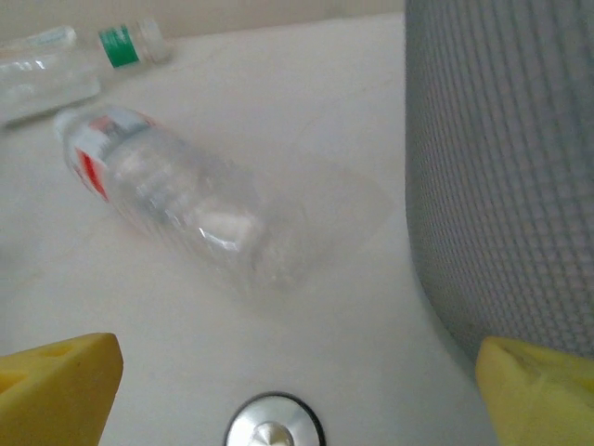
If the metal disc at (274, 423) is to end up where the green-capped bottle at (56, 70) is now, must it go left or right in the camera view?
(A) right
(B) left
(B) left
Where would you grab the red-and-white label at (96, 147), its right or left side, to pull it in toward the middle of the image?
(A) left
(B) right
(B) right
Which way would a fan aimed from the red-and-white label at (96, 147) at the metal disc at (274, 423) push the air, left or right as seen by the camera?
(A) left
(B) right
(B) right
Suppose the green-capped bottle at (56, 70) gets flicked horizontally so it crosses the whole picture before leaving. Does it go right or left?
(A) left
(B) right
(B) right
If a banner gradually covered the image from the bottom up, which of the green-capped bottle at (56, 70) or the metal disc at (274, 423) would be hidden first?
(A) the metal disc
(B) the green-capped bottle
(A) the metal disc
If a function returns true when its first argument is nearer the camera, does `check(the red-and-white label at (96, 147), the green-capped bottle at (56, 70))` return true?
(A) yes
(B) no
(A) yes
